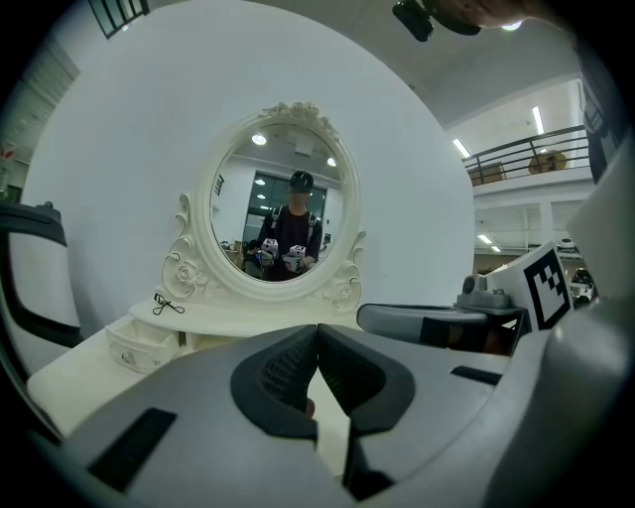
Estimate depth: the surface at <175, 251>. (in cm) 35.1 cm.
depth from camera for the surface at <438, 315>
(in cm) 8.8 cm.
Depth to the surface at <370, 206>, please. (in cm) 55.6 cm.
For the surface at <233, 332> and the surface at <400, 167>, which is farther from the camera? The surface at <400, 167>.
